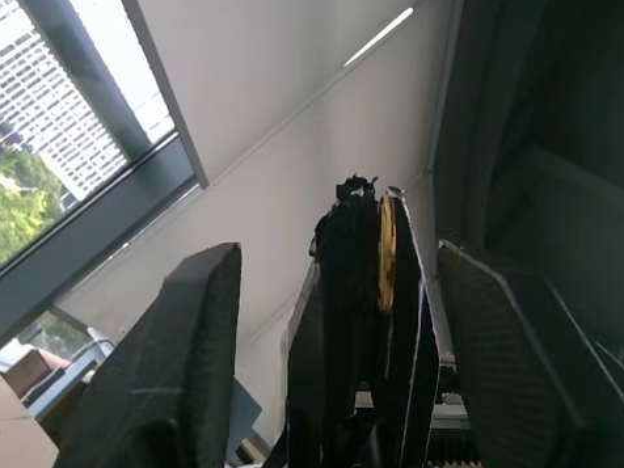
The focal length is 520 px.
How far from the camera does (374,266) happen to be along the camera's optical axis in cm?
10.4

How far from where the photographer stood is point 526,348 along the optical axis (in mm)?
68

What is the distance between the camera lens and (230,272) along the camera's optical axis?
88 millimetres

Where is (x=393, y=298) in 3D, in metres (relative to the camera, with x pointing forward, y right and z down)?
(0.103, 0.016, 0.013)

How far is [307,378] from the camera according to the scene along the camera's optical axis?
10.7 centimetres

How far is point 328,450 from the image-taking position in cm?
11.2

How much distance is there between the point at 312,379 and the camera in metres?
0.106

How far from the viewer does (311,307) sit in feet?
0.352

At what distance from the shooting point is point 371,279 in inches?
4.13

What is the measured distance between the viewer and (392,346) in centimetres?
10.0

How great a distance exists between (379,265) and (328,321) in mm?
15

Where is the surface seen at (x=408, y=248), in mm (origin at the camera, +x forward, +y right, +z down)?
(102, 19, 3)

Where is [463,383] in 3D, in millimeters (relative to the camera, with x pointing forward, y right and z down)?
(90, 26, 26)
